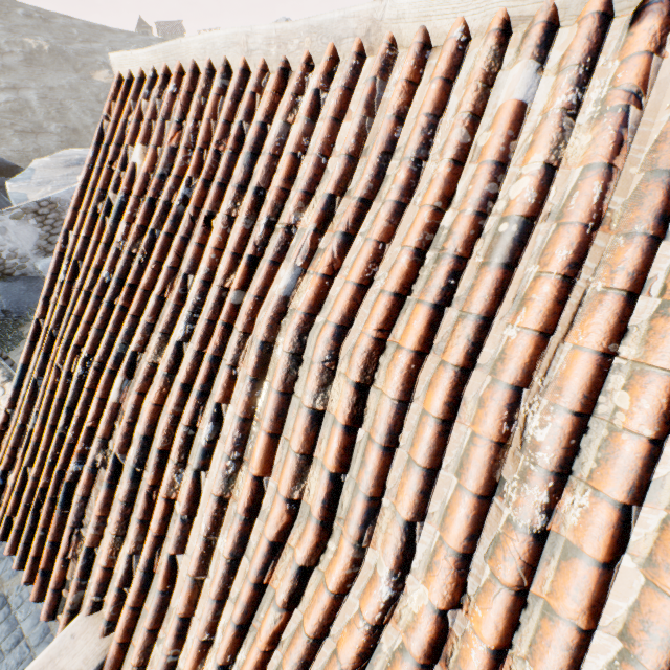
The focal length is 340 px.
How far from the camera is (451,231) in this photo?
1.46 meters

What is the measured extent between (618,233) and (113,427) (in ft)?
9.95

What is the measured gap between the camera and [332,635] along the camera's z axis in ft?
4.78

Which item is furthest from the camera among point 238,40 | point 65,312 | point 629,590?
point 65,312

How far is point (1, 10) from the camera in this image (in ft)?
185

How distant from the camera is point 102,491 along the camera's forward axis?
2311 millimetres

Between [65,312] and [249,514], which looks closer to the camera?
[249,514]

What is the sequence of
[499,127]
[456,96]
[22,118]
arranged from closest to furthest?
[499,127] → [456,96] → [22,118]

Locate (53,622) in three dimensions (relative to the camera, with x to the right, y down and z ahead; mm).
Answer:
(-4025, 4115, 4797)

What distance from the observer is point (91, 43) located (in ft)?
193

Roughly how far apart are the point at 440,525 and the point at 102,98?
62453mm

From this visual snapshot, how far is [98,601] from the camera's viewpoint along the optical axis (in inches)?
86.9

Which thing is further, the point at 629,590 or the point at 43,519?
the point at 43,519

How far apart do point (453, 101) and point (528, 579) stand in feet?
6.59

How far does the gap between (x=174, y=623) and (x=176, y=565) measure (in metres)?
0.26

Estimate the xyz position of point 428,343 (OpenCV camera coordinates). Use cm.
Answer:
(40, 4, 144)

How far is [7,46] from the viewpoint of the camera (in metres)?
47.9

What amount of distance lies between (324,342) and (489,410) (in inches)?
30.7

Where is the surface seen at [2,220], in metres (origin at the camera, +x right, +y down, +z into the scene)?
(-11.20, -3.86, 11.29)

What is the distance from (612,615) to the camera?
1067 millimetres

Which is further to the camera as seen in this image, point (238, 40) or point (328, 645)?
point (238, 40)

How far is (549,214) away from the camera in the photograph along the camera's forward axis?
1.32 meters

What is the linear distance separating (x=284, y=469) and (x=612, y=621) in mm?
1300
